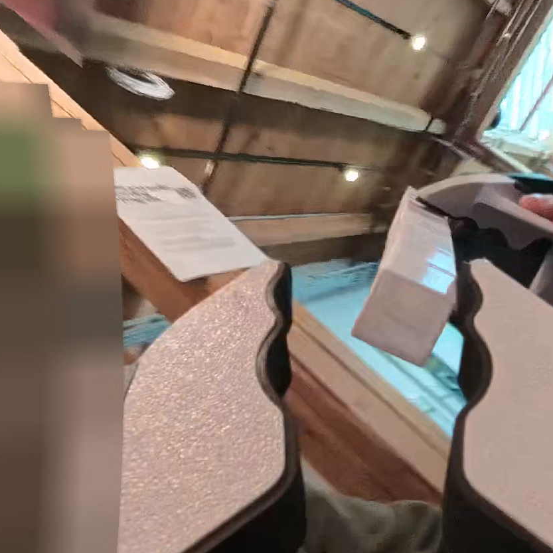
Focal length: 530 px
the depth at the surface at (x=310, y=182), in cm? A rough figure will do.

Somewhere near 505 cm.

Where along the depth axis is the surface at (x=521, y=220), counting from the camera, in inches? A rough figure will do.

The camera is 8 in from the surface at (x=521, y=220).

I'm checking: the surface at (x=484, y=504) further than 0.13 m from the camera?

no

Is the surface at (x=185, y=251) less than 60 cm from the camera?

no

